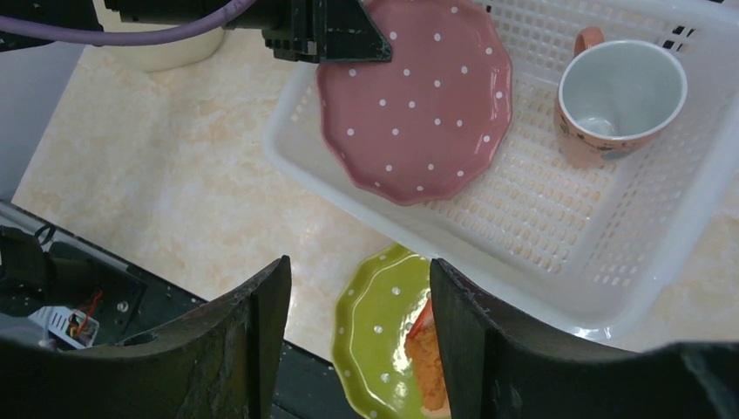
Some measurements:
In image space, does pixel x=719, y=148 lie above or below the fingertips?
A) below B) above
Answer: B
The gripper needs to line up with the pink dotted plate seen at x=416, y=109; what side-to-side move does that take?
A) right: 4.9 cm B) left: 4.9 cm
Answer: A
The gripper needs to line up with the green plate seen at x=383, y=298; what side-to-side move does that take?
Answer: Right: 1.9 cm
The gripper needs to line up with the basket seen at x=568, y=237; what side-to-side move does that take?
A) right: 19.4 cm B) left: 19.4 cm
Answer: A
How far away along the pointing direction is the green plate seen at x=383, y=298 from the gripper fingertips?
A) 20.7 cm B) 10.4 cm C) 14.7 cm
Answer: B
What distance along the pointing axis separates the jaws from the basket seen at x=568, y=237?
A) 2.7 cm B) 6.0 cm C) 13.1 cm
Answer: C
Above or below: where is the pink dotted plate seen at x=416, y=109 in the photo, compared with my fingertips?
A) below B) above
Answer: B
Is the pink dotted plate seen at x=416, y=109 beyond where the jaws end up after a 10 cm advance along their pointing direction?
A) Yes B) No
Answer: A
